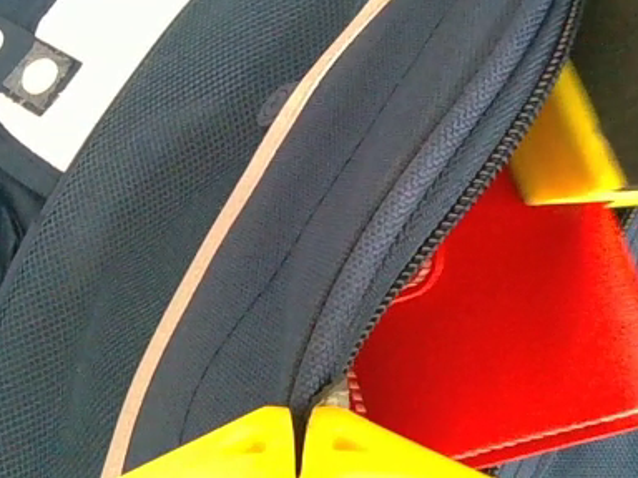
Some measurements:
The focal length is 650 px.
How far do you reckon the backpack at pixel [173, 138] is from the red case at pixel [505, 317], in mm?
Approximately 97 mm.

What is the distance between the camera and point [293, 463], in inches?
Approximately 3 in.

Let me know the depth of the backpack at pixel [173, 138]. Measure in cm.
Approximately 18 cm.

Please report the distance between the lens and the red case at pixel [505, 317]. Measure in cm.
Approximately 15 cm.

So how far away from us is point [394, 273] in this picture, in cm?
Approximately 10 cm.

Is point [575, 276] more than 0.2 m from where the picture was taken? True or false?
False.

